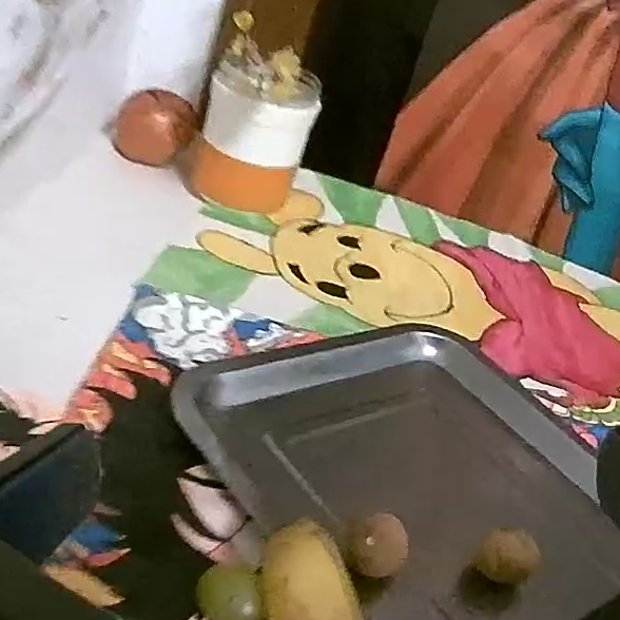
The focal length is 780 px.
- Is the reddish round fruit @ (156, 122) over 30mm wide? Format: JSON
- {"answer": true}
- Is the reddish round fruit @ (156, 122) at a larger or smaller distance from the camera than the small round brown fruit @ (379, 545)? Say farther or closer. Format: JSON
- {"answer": "farther"}
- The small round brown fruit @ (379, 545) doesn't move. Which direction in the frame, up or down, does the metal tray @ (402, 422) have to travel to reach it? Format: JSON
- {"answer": "down"}
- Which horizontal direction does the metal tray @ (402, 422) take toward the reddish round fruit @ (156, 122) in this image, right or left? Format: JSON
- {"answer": "left"}
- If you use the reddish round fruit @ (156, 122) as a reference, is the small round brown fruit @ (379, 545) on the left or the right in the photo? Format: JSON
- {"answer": "right"}
